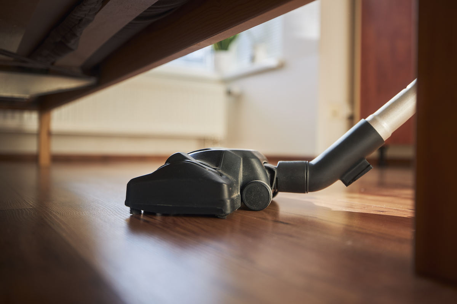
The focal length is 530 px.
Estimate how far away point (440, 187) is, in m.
0.544
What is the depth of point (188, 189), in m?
0.757
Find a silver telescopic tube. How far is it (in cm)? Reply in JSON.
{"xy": [395, 112], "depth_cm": 81.7}
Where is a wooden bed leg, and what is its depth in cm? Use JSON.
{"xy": [44, 138], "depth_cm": 221.0}
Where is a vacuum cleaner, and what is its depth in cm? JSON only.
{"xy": [258, 175], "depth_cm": 85.1}
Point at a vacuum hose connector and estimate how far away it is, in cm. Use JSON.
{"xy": [348, 149], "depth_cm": 84.2}
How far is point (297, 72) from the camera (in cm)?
268.0
